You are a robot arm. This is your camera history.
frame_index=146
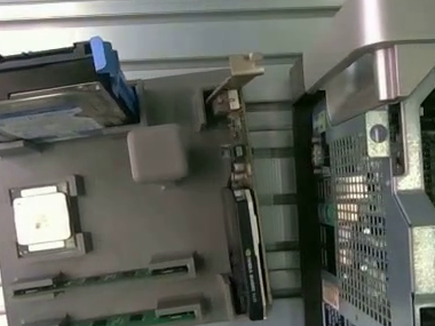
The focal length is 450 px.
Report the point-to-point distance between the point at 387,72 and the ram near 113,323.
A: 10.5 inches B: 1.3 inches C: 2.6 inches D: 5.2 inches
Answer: A
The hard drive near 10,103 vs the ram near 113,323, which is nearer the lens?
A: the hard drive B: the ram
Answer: A
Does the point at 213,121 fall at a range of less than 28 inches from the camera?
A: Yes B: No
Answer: A
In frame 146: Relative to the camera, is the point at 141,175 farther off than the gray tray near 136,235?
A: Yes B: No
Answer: B
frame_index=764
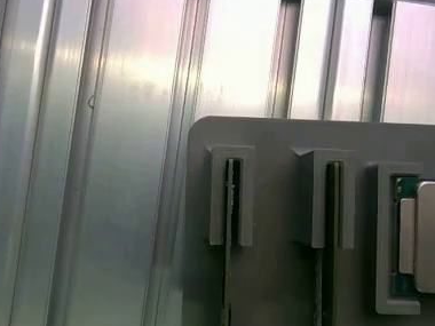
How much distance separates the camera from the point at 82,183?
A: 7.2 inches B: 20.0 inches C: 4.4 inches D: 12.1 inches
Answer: A
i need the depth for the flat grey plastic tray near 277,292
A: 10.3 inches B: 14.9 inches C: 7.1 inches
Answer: C
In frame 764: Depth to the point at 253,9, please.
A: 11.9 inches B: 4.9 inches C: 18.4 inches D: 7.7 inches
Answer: D
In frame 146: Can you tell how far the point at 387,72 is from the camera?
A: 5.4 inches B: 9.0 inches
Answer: B
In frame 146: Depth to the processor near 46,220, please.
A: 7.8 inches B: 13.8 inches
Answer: B
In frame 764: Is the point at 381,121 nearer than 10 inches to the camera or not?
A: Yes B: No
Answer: A
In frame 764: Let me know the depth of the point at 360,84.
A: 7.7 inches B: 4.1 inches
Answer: A
